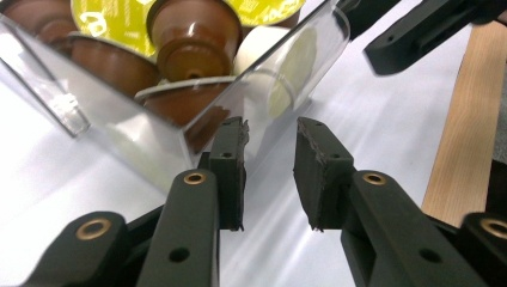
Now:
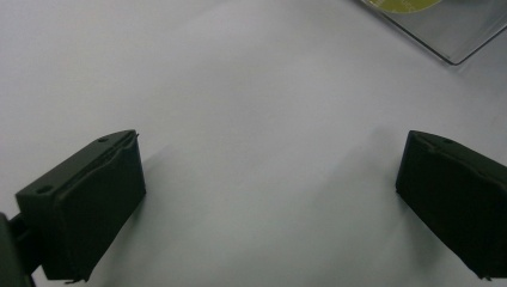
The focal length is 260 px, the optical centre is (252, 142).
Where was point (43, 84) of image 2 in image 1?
out of view
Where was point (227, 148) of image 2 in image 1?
out of view
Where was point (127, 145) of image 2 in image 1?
on the gripper
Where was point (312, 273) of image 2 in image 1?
out of view
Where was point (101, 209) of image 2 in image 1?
on the gripper
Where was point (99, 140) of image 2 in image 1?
on the gripper
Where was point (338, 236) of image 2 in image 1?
out of view
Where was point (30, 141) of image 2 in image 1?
out of view
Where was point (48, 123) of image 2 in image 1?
out of view
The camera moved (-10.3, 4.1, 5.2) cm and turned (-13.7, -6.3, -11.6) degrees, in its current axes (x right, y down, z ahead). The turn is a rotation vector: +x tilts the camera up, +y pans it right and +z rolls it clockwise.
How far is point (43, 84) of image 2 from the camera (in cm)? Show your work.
In image 1: out of view, so can't triangulate
Depth by eye ~ 11.2 cm
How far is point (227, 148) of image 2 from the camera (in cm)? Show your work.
In image 1: out of view, so can't triangulate
Depth by eye ~ 10.1 cm
